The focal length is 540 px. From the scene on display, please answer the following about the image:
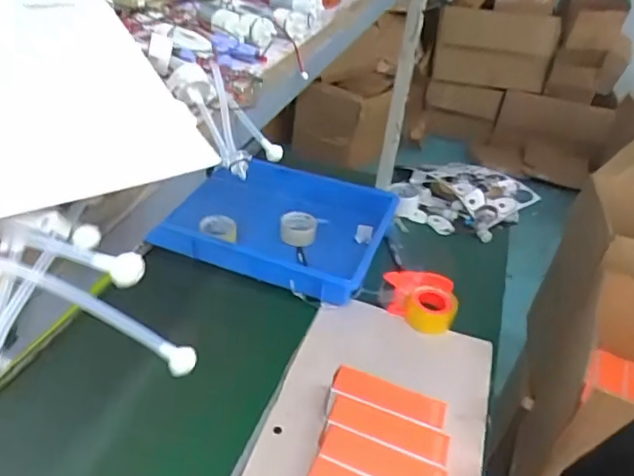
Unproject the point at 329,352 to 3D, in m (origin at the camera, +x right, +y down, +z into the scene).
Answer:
(0.022, 0.202, 0.952)

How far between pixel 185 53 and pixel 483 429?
2.519 ft

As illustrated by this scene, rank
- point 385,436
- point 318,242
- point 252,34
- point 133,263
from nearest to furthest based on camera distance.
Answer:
point 133,263 → point 252,34 → point 385,436 → point 318,242

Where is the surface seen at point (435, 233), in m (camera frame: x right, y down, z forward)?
(0.291, -0.010, 1.349)

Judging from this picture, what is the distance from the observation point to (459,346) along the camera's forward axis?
3.439 ft

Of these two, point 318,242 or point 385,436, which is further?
point 318,242

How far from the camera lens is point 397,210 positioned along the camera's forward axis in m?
1.325

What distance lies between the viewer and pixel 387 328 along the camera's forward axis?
41.24 inches

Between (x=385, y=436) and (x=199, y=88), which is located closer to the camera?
(x=199, y=88)

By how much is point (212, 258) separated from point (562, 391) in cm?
102.0

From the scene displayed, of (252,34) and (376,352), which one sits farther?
(376,352)

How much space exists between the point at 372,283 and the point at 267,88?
0.725m

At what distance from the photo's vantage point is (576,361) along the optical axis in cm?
151.7

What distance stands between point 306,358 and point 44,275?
730 mm

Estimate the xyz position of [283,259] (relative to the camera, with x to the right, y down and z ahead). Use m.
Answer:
(-0.068, 0.045, 1.104)

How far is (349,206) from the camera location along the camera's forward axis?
1.461 metres

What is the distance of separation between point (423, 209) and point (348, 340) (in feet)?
1.672

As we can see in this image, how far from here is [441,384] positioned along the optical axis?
103.7 cm

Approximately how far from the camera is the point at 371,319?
3.477 ft

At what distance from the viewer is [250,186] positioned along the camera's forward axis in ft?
4.026

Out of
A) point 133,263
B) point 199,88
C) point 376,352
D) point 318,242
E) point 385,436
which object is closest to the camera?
point 133,263

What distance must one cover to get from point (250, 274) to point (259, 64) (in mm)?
711

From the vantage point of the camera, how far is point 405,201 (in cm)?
135.5
